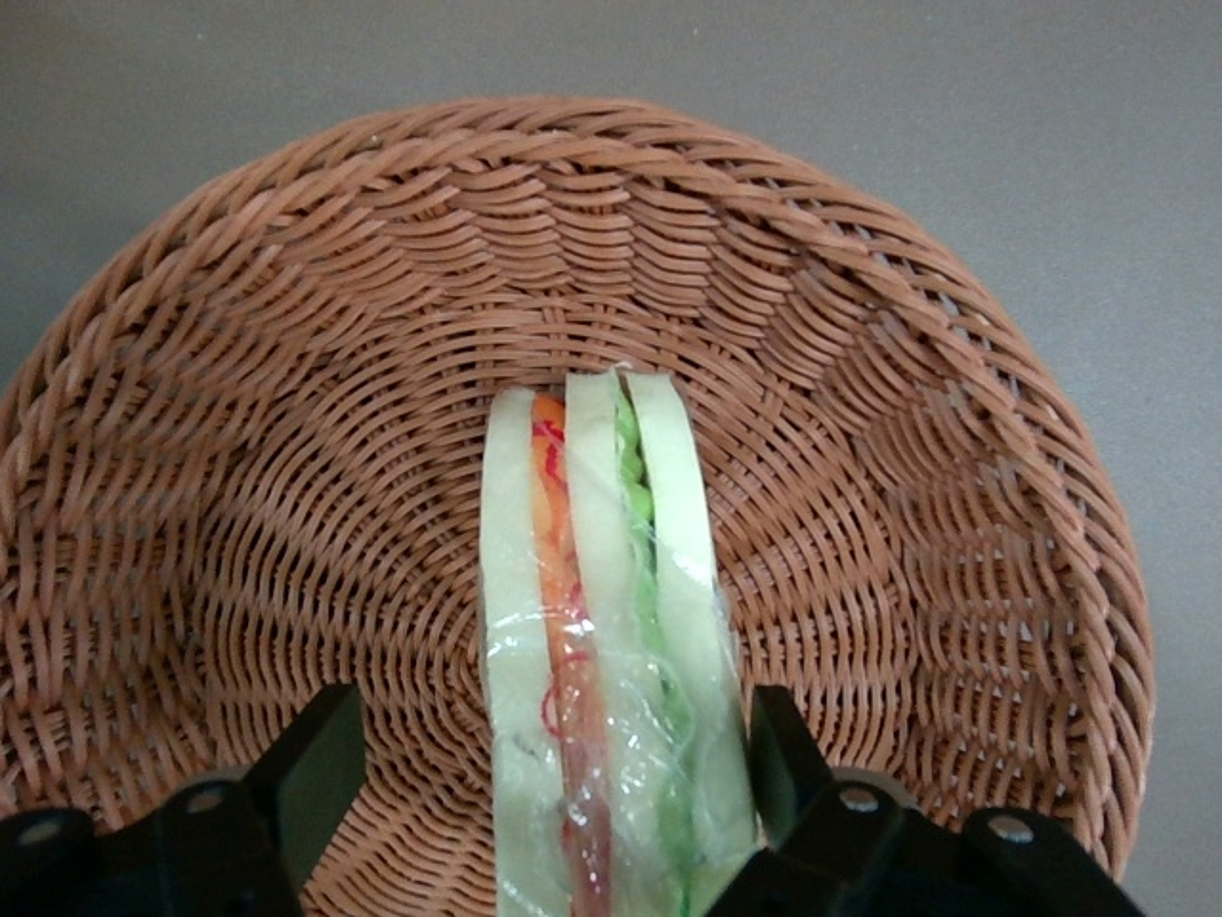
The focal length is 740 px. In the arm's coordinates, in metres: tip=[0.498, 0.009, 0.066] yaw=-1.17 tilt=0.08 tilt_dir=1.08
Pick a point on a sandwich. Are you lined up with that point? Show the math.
Sandwich: at (602, 574)
Spot straight below the gripper: (561, 705)
Error right in the image ≈ 0.009 m
Error up in the image ≈ 0.030 m
Image right, in the arm's axes = (cos(yaw), sin(yaw)) = (cos(-1.17), sin(-1.17)) = (0.390, -0.921)
Image up, in the arm's axes = (-sin(yaw), cos(yaw)) = (0.921, 0.390)
Move = error right · image right + error up · image up = 0.009 · (0.390, -0.921) + 0.030 · (0.921, 0.390) = (0.031, 0.003) m
Goal = tip + move = (0.498, 0.009) + (0.031, 0.003) = (0.529, 0.012) m
Length of the move = √(0.031² + 0.003²) = 0.031 m
Lined up (within 0.02 m)? 0.031 ≥ 0.02, so no
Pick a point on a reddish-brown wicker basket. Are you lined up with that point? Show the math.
Reddish-brown wicker basket: at (287, 383)
Spot straight below the gripper: (561, 705)
Error right in the image ≈ -0.082 m
Error up in the image ≈ 0.073 m
Image right, in the arm's axes = (cos(yaw), sin(yaw)) = (cos(-1.17), sin(-1.17)) = (0.390, -0.921)
Image up, in the arm's axes = (-sin(yaw), cos(yaw)) = (0.921, 0.390)
Move = error right · image right + error up · image up = -0.082 · (0.390, -0.921) + 0.073 · (0.921, 0.390) = (0.035, 0.104) m
Goal = tip + move = (0.498, 0.009) + (0.035, 0.104) = (0.533, 0.113) m
Length of the move = √(0.035² + 0.104²) = 0.110 m
Lined up (within 0.02 m)? 0.110 ≥ 0.02, so no
